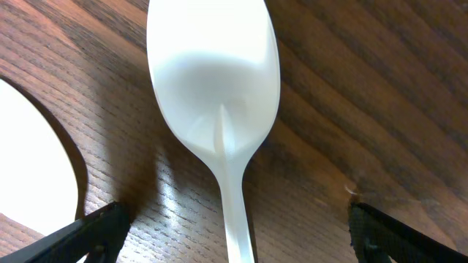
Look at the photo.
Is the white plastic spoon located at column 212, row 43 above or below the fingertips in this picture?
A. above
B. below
A
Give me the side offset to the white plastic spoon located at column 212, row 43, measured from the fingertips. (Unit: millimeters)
6 mm to the left
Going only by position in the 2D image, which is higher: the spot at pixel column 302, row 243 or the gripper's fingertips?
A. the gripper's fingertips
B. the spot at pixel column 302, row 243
A
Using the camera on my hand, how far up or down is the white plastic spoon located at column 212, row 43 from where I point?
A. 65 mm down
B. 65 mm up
B
